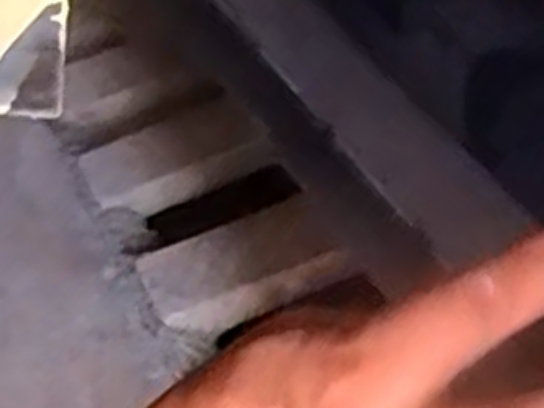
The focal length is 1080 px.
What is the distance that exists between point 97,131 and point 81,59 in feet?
0.351

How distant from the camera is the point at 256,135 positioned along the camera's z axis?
4.324 ft

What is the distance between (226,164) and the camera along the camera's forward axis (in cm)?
130.6

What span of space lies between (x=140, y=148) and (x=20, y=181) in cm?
15.1

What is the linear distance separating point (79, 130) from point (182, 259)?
29.8 cm

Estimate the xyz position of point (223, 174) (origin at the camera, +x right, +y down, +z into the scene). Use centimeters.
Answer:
(-5.8, -3.5, 129.8)

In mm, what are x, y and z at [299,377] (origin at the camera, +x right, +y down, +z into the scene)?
(7, 45, 280)

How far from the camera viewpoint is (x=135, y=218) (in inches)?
49.89

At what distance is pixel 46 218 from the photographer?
125.9 cm

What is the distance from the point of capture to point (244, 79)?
52.72 inches

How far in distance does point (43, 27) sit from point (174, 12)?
1.118 meters

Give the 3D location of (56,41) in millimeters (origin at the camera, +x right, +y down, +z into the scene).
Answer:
(-50, -37, 248)

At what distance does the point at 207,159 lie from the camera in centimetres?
131.3

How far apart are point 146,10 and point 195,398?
3.674ft

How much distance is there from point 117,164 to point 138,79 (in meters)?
0.143

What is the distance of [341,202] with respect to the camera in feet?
4.130

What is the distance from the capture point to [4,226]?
125.6 centimetres

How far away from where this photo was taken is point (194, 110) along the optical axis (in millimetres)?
1349
